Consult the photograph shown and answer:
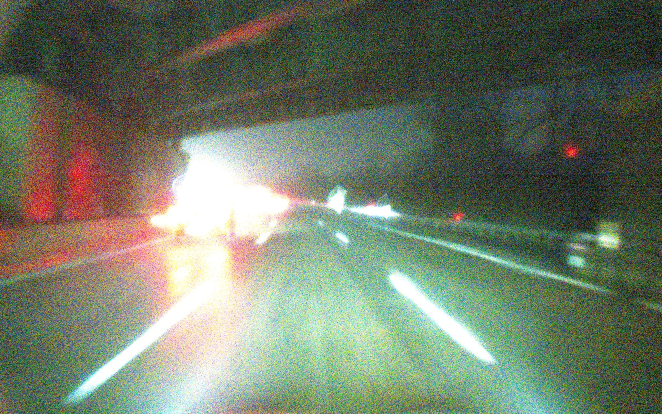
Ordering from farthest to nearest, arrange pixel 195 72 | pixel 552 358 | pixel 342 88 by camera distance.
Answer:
pixel 195 72 → pixel 342 88 → pixel 552 358

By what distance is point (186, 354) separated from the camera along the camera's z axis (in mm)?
5548

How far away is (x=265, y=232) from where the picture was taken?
27.1 meters

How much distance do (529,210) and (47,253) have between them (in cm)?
3122

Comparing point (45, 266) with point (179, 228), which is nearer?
point (45, 266)

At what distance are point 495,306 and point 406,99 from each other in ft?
35.9

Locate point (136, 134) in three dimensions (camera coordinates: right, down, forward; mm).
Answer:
(-8539, -2829, 23793)

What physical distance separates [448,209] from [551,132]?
37.9 feet

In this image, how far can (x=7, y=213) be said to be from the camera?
1420 centimetres

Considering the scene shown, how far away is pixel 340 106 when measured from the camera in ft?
68.5

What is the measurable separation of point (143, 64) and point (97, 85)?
6254mm

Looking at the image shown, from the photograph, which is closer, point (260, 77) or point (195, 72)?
point (260, 77)

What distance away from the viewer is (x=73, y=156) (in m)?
17.3

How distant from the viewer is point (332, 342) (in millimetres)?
6064

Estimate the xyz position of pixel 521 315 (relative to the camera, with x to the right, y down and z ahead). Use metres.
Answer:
(2.59, 1.49, 7.80)

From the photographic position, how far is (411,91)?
17894 mm

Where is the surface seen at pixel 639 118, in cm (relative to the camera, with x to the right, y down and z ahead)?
(664, -177, 1220)

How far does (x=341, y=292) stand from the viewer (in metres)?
9.55

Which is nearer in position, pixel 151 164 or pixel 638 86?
pixel 638 86

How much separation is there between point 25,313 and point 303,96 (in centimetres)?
1591

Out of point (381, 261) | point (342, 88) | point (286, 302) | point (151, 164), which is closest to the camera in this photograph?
point (286, 302)

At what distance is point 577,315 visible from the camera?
7790mm

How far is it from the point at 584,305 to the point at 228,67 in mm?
15180
